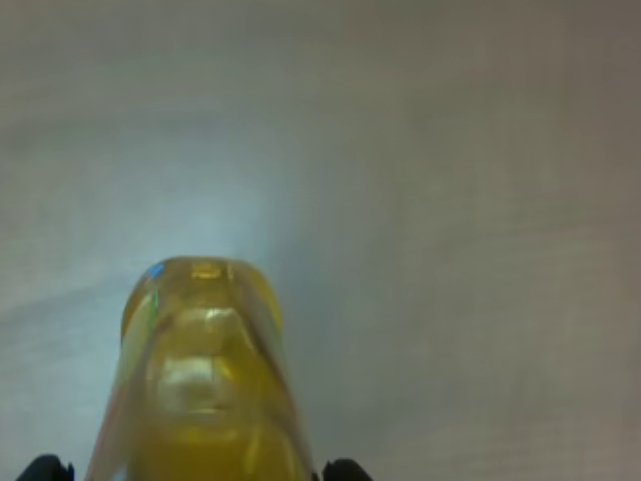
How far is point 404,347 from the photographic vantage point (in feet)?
1.234

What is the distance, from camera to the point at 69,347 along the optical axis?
1.117 feet

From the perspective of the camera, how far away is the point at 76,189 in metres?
0.355

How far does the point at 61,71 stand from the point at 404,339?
0.258 m

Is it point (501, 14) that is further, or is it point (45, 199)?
point (501, 14)

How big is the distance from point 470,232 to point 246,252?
0.133 metres

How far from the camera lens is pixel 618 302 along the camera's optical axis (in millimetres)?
403

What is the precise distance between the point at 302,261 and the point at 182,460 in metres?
0.300

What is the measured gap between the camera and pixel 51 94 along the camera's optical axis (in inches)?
14.18

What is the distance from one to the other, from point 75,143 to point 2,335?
120 mm

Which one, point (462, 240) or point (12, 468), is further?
point (462, 240)

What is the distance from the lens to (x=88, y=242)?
0.351 meters

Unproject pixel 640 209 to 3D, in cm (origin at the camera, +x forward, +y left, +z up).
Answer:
(41.5, -18.8, 1.8)

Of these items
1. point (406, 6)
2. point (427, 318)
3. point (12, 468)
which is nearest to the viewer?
point (12, 468)

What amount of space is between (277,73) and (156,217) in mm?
115

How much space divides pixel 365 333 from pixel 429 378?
0.045 metres

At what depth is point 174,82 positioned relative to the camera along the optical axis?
1.230 feet

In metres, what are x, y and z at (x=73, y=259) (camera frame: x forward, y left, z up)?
(0.348, 0.143, -0.011)

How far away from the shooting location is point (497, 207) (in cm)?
39.9

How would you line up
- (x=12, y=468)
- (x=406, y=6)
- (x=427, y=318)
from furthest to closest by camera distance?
(x=406, y=6) → (x=427, y=318) → (x=12, y=468)

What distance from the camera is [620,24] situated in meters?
0.431

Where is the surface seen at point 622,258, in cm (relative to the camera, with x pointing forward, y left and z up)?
(40.8, -17.6, -1.1)

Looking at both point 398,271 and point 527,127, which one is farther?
point 527,127
